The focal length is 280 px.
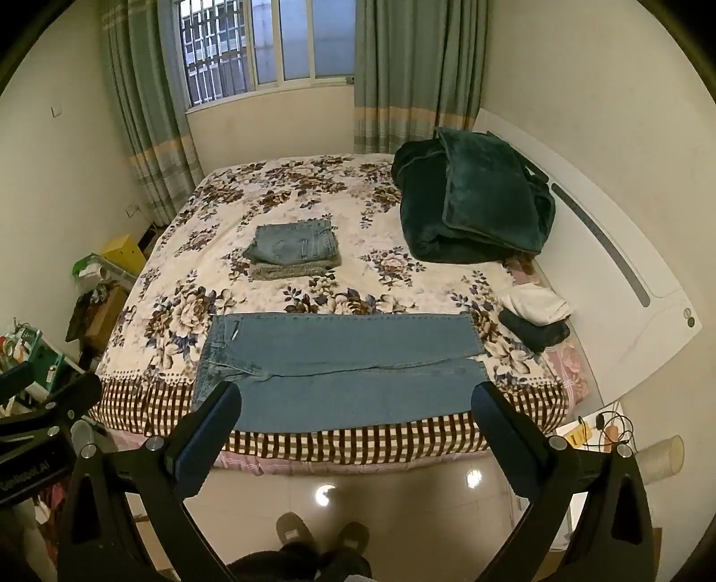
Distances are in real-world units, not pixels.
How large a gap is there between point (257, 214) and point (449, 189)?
82.5cm

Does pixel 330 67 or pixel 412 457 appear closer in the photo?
pixel 412 457

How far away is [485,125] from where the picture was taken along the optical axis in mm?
1315

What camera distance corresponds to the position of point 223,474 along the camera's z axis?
85.0cm

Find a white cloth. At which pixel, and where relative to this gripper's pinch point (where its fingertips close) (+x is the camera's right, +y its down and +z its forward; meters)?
(535,305), offset (0.580, -0.029, 0.627)

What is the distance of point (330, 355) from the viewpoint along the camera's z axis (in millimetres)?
725

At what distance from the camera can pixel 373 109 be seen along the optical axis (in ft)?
4.687

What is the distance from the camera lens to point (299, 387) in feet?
2.163

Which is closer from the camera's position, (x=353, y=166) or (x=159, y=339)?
(x=159, y=339)

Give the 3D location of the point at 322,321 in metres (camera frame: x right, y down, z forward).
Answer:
(-0.098, 0.053, 0.799)

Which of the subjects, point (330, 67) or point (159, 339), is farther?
point (330, 67)

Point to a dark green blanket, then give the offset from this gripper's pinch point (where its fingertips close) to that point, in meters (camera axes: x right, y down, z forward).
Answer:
(475,202), offset (0.391, -0.368, 0.675)

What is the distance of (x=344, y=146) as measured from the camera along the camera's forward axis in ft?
5.593

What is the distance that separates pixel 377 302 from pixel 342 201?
58.9 cm

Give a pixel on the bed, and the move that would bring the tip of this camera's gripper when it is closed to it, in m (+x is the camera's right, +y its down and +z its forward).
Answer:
(152, 314), offset (-0.744, 0.004, 0.677)

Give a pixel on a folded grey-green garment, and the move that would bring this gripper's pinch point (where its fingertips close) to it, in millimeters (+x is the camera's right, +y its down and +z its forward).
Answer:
(291,271), offset (-213, -140, 760)

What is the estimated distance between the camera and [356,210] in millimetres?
1151

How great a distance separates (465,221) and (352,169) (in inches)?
33.11

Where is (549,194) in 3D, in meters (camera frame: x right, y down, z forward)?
(0.795, -0.445, 0.861)

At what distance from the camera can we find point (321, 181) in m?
1.309

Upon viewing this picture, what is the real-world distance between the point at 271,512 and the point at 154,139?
2.336 metres
